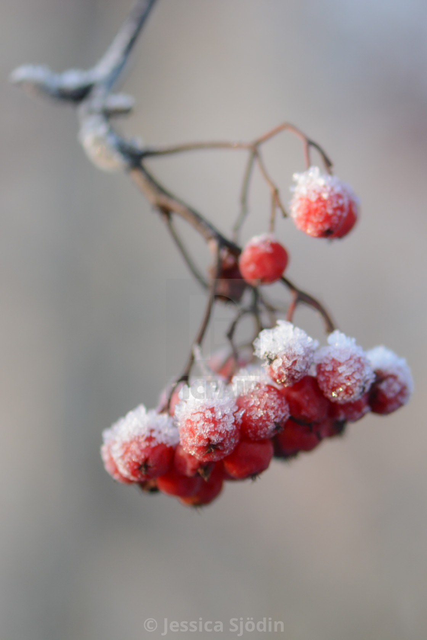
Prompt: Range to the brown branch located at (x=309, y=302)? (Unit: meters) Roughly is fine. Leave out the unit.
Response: 0.08

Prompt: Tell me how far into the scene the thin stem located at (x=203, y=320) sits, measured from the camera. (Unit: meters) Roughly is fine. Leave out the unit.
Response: 0.08

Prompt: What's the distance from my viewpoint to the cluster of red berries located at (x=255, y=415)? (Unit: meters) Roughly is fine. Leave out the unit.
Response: 0.07

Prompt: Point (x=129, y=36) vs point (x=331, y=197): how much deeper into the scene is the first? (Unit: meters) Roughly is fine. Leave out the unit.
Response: 0.04

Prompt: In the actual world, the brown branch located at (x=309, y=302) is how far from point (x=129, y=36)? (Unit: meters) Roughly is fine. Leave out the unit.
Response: 0.07

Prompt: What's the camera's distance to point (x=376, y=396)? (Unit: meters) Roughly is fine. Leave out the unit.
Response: 0.08

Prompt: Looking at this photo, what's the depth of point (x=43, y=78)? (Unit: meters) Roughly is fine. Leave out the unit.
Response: 0.12

